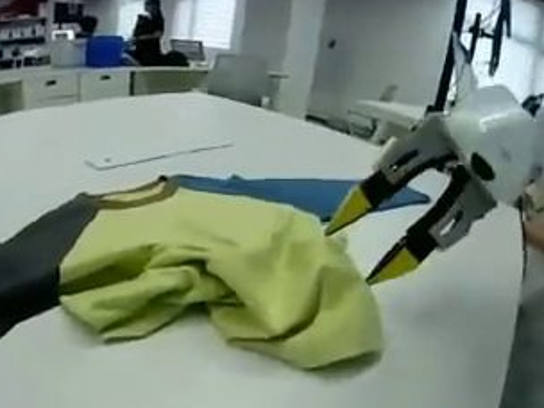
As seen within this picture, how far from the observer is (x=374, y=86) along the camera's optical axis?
507.7cm

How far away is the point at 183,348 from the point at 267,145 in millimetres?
592

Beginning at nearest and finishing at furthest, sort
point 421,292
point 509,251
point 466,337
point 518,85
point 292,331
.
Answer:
point 292,331
point 466,337
point 421,292
point 509,251
point 518,85

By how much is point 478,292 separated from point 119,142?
634mm

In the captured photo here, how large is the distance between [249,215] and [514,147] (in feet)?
0.981

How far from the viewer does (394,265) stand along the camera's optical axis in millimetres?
296

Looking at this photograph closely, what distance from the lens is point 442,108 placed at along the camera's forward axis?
1.100 metres

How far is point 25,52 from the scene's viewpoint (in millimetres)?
4820

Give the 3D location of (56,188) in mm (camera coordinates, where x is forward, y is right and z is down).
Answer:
(442, -282, -29)

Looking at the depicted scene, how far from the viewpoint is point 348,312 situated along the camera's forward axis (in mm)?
265

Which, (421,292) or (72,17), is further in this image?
(72,17)

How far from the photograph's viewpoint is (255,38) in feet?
14.884

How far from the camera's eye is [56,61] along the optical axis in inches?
100.28

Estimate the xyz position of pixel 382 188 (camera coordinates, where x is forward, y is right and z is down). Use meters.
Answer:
(0.293, 0.088, -0.014)

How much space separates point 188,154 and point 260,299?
0.438 metres

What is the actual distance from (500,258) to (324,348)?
40.2 cm

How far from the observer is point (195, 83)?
121.22 inches

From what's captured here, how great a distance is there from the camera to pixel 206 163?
2.006ft

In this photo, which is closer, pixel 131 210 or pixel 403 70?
pixel 131 210

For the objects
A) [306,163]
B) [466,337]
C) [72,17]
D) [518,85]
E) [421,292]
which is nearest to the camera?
[466,337]

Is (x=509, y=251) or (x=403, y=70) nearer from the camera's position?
(x=509, y=251)

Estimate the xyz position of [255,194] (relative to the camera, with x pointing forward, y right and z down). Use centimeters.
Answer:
(51.0, -2.3, -1.3)

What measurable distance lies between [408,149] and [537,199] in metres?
1.713
